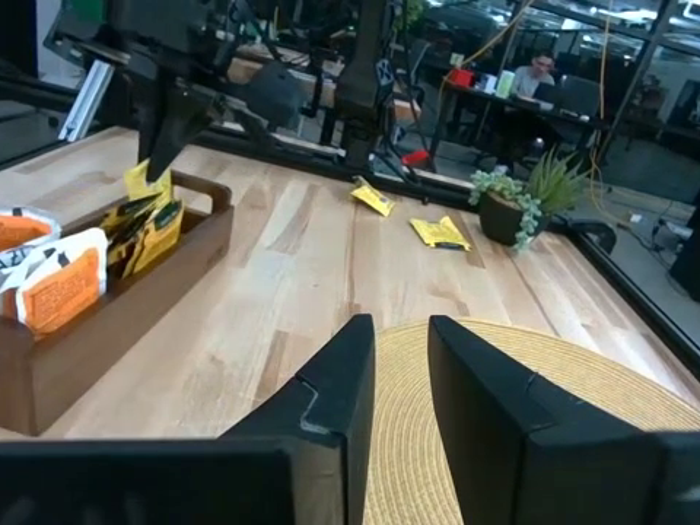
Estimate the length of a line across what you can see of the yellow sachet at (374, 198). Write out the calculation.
Physical size ~ 6.0 cm
Edge pixels: (357, 187), (391, 210)
Apparent size = sqrt((391 - 357)**2 + (210 - 187)**2) = 41 px
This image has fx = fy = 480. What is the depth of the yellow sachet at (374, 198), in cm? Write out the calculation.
Depth = focal length * physical size / apparent size = 480 * 6.0 / 41 = 70.2 cm
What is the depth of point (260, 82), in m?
0.35
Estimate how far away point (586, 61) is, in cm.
384.8
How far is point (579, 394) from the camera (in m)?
0.39
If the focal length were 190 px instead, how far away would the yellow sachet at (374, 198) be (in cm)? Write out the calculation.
Depth = focal length * physical size / apparent size = 190 * 6.0 / 41 = 27.8 cm
